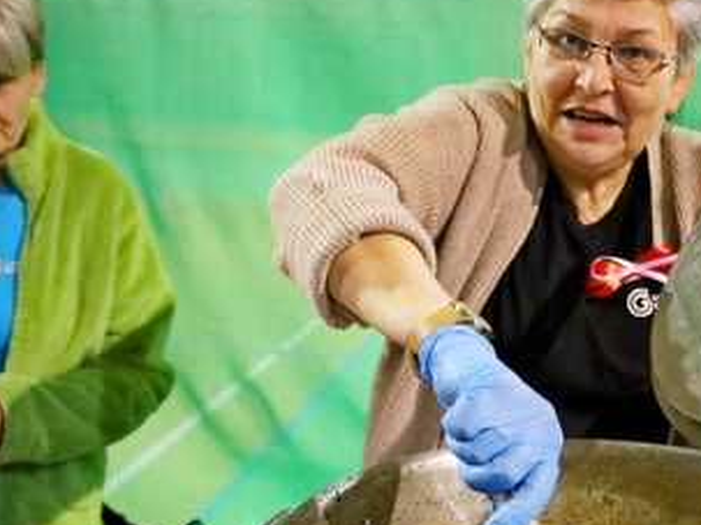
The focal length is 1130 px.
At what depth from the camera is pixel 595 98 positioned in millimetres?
1313

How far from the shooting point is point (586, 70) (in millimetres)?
1301

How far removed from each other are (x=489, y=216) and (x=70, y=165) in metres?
0.73

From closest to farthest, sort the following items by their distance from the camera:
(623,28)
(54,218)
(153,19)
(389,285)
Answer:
(389,285) < (623,28) < (54,218) < (153,19)

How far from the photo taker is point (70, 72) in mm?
2302

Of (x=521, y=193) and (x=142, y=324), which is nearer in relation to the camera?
(x=521, y=193)

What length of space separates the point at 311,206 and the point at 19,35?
721 mm

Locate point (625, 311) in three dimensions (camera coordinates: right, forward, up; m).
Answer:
(0.34, 1.38, -0.06)

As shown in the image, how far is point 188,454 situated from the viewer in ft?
7.97

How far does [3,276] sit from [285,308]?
2.33 feet

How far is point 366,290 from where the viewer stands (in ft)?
3.47

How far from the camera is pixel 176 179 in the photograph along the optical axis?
231cm

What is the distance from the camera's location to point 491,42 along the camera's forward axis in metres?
2.09

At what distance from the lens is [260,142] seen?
7.36 ft

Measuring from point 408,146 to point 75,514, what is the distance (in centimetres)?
87

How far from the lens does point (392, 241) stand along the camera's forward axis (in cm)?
108

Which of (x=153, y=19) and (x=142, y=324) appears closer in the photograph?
(x=142, y=324)

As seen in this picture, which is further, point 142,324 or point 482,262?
point 142,324

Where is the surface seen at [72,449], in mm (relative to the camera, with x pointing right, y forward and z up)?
(-401, 1704, -273)

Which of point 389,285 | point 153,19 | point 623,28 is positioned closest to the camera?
point 389,285

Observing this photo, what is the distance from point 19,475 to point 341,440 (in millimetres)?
798

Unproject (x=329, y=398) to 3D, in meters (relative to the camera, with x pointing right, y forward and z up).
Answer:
(-0.04, 2.34, -0.28)

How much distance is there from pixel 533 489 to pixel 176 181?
1.57 meters
